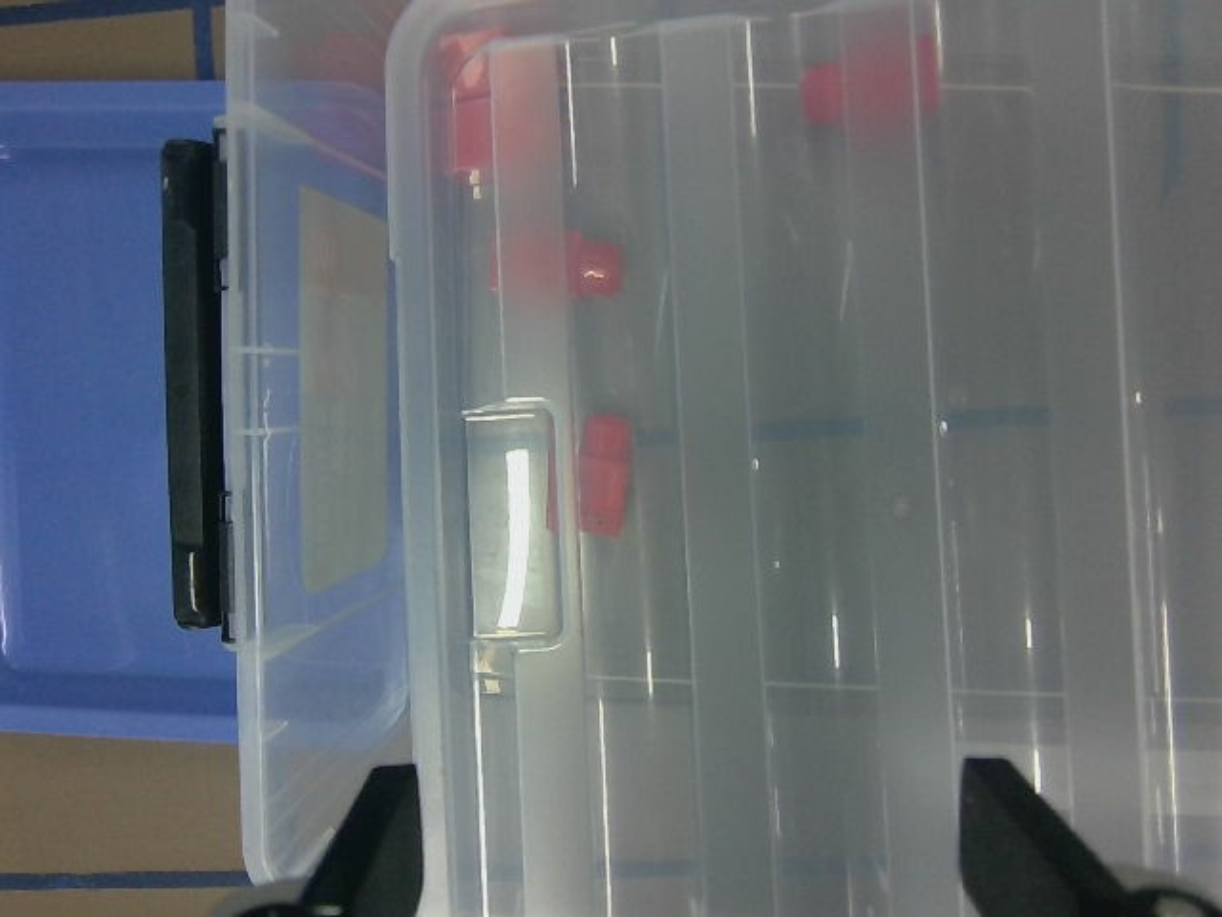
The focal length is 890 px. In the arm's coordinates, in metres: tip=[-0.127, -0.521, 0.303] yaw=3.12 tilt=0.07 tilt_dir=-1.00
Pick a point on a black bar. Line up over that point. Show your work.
Black bar: at (189, 383)
Where the gripper would land: (669, 544)
Offset right in the picture ~ -0.167 m
Offset up in the picture ~ 0.081 m
Picture right, in the arm's axes = (cos(yaw), sin(yaw)) = (cos(3.12), sin(3.12)) = (-1.000, 0.022)
Picture up, in the arm's axes = (-sin(yaw), cos(yaw)) = (-0.022, -1.000)
Move = offset right * picture right + offset up * picture up = -0.167 * (-1.000, 0.022) + 0.081 * (-0.022, -1.000) = (0.165, -0.085) m
Goal = tip + move = (-0.127, -0.521) + (0.165, -0.085) = (0.038, -0.606) m
Length of the move = sqrt(0.165**2 + (-0.085)**2) = 0.186 m
Lined up to begin with (within 0.02 m)? 0.186 >= 0.02, so no
